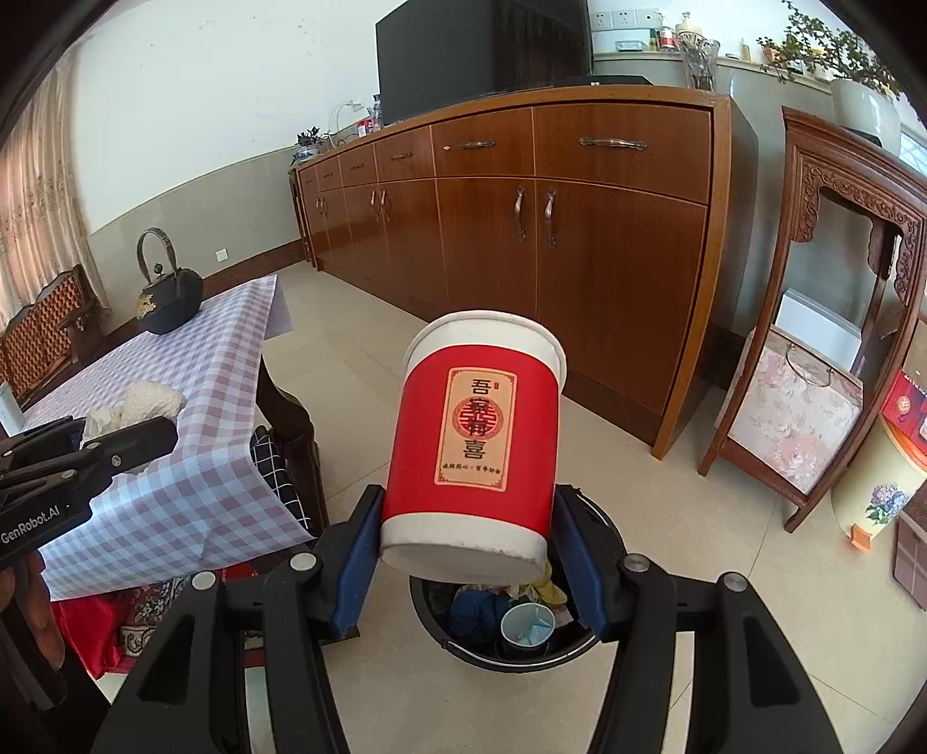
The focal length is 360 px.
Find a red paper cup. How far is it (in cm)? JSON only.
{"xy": [468, 501], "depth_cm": 8.9}
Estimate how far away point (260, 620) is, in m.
0.060
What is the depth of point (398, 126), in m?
0.880
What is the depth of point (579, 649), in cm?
26.6
